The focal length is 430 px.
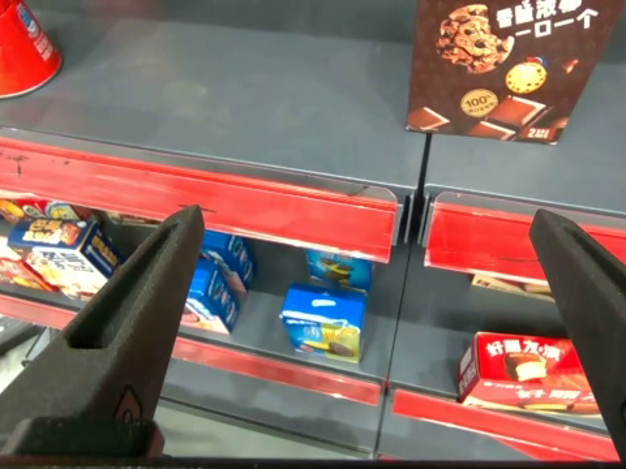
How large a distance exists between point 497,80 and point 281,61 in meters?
0.165

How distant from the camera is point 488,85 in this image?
22.4cm

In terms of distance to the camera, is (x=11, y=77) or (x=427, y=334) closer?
(x=11, y=77)

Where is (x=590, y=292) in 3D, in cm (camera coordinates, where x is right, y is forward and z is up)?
(6.1, 9.0, -1.3)

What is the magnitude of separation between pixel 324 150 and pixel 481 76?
0.100 metres

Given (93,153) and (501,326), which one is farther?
(501,326)

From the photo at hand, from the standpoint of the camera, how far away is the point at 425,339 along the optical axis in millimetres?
615

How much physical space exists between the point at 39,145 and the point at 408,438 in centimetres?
84.6

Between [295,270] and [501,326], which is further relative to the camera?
[295,270]

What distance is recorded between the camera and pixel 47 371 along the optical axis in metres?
0.073

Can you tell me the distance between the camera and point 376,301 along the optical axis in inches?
25.77

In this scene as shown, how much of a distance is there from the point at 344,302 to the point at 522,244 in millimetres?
306

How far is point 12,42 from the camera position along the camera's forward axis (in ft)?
1.002

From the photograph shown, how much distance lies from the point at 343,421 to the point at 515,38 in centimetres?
87.1

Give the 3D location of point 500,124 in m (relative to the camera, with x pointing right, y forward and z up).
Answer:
(0.111, 0.244, 0.065)

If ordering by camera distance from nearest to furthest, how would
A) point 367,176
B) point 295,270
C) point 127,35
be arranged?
1. point 367,176
2. point 127,35
3. point 295,270

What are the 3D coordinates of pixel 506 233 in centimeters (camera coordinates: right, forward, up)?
(10.8, 23.1, 0.0)

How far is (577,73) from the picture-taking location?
20.7 cm

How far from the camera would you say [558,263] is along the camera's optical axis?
0.342 feet

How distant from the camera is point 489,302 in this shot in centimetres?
63.1

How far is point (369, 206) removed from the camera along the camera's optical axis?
24.7 centimetres

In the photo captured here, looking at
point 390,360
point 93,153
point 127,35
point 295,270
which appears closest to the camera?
point 93,153

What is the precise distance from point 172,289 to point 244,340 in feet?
1.847
